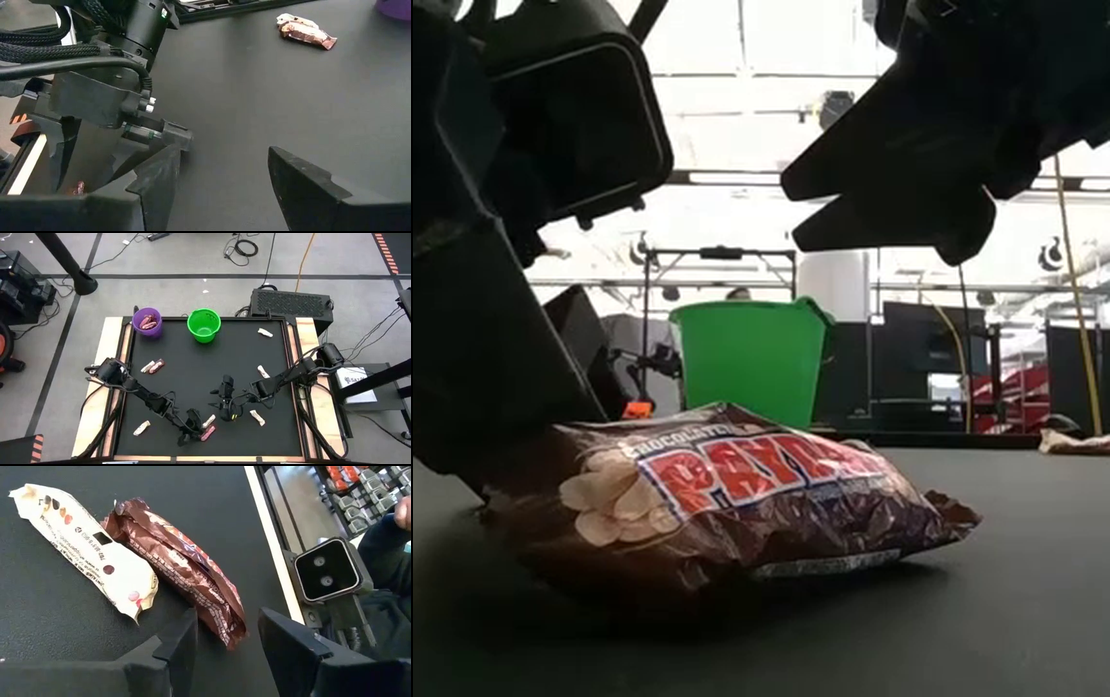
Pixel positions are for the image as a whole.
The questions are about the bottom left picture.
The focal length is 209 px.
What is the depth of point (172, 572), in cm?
10.1
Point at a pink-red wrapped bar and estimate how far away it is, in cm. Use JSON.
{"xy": [187, 562], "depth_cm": 10.1}
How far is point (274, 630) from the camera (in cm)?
8.5
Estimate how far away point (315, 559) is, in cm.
17.6
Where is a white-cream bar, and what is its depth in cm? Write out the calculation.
Pixel: (84, 537)
Opposite edges: (70, 561), (102, 528)
Size in pixels = sqrt((102 - 70)^2 + (561 - 528)^2) = 46 px
Real size: about 2.0 cm
Depth = focal length * real size / size in pixels = 209 * 2.0 / 46 = 9.1 cm
